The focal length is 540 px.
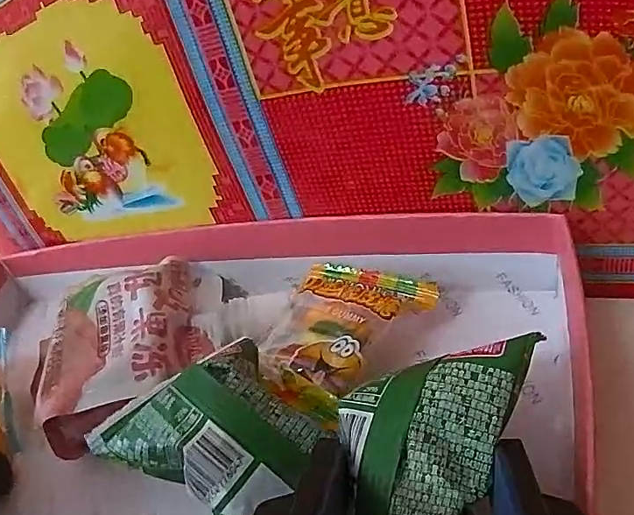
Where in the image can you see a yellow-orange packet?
(335, 334)

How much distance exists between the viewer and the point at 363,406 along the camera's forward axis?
117 millimetres

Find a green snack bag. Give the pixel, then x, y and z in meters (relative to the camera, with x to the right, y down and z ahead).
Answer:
(432, 447), at (0.023, 0.040, 0.106)

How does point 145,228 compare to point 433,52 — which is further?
point 145,228

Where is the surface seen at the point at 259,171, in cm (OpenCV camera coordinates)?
(-2.0, -2.9, 18.2)

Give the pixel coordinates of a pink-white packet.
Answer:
[125, 334]

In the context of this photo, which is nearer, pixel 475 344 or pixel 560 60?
pixel 560 60

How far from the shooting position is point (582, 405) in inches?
4.25

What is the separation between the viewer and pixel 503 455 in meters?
0.10

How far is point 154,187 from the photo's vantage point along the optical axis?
202mm

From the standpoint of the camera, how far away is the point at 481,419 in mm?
107

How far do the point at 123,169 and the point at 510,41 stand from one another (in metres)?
0.14

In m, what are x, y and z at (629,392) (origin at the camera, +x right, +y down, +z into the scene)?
(0.091, 0.039, 0.136)

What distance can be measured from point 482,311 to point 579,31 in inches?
3.70

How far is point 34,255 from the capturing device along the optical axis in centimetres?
24.7

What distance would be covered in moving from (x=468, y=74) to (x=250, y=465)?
116mm

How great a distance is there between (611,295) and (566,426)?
0.214 ft

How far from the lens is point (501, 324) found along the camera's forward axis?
0.16 metres

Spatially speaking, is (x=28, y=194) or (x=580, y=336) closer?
(x=580, y=336)

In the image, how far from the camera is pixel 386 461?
0.11 metres
